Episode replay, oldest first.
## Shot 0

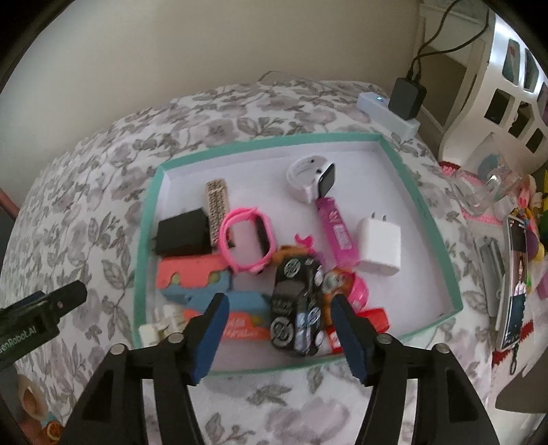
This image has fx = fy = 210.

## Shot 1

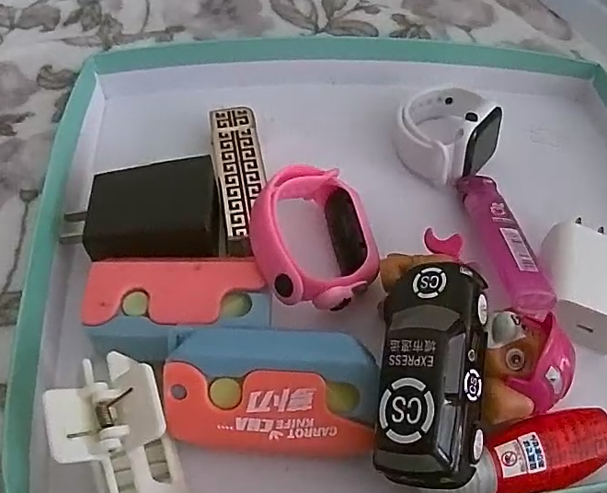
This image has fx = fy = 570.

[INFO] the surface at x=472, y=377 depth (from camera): 6.5 inches
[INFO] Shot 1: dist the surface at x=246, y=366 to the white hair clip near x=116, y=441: 1.8 inches
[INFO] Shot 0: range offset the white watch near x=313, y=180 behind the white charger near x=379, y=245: 1.3 inches
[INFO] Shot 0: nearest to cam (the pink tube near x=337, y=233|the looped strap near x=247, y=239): the pink tube
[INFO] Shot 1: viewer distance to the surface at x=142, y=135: 11.0 inches
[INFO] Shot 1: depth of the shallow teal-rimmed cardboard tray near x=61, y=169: 9.2 inches
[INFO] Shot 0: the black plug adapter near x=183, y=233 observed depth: 7.0 inches
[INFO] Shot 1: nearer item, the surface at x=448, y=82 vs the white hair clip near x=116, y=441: the white hair clip near x=116, y=441
